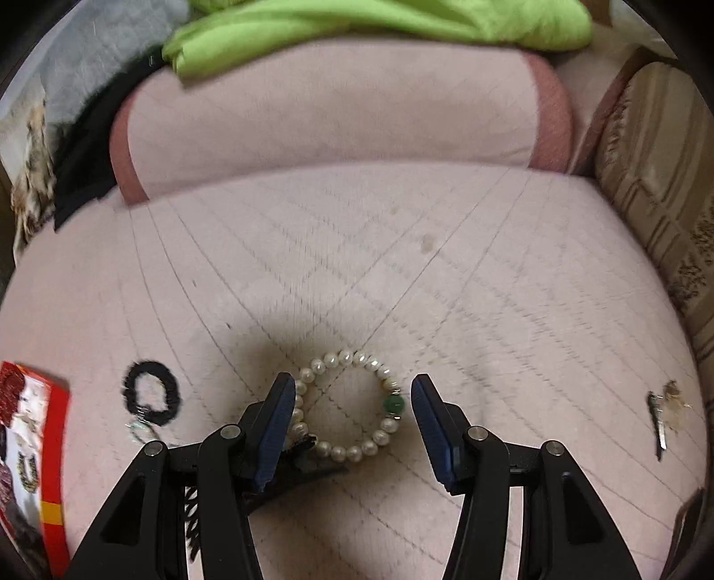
### Which lies at the greater depth: the point at (x=506, y=419) or the point at (x=350, y=203)?
point at (x=350, y=203)

### What is the direct line distance between the point at (x=408, y=121) and the point at (x=267, y=259) (centimetres)?
25.3

### the point at (x=351, y=443) vs the point at (x=276, y=336), which is further away
point at (x=276, y=336)

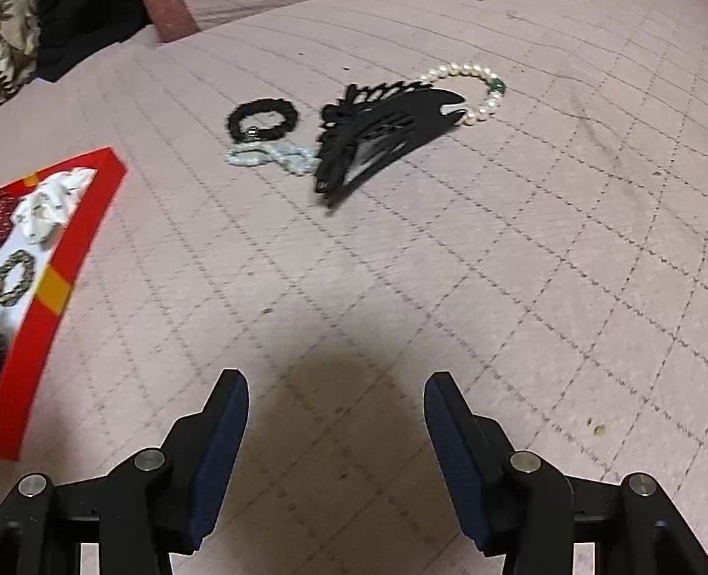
### Which lies at the greater depth: the point at (x=302, y=357) or the point at (x=602, y=393)?
point at (x=302, y=357)

### What is the direct line distance between the point at (x=423, y=4) and the point at (x=403, y=464) (centimetres)?
41.6

### the point at (x=605, y=8) vs the point at (x=403, y=464), which is further away
point at (x=605, y=8)

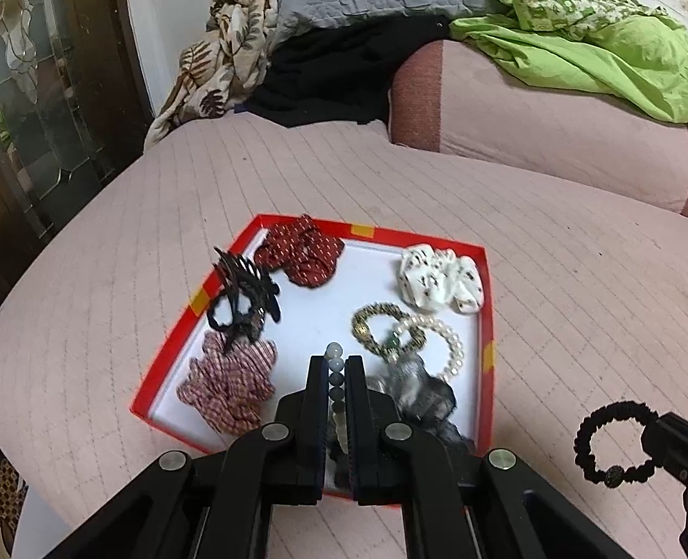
### Which lies at the greater depth: the point at (x=308, y=178) or the point at (x=79, y=138)?
point at (x=79, y=138)

### What is the direct line distance between the point at (x=495, y=104) and the point at (x=377, y=513) (centimetres)?
63.5

### the point at (x=377, y=513) vs the point at (x=495, y=104), which is further away
point at (x=495, y=104)

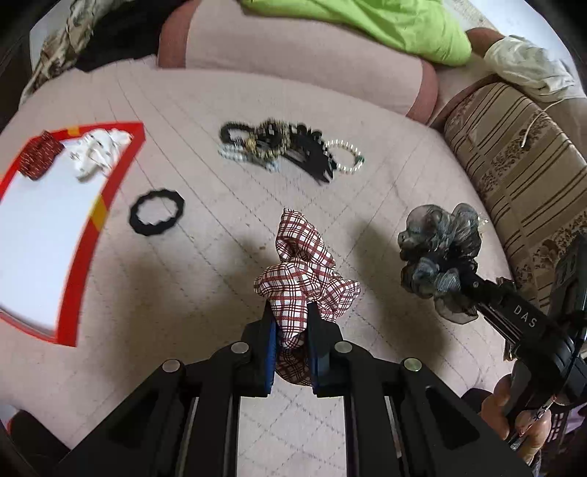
### Which lies at the greater depth: the point at (x=433, y=82) or the point at (x=163, y=235)?
point at (x=433, y=82)

### What is the direct line distance between the point at (x=320, y=176) and the point at (x=433, y=82) (centimetres)?
59.9

### the point at (x=248, y=156) vs the point at (x=368, y=383), which is further away
point at (x=248, y=156)

